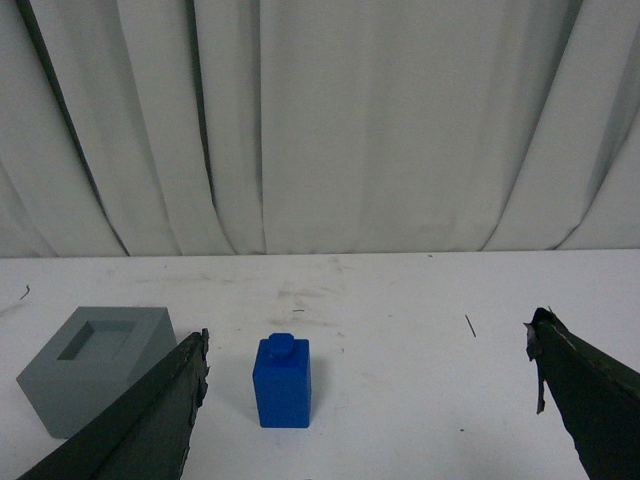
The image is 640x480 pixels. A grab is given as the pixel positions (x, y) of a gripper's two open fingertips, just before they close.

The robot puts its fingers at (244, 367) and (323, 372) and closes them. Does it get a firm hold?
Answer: Yes

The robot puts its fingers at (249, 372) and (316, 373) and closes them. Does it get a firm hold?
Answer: Yes

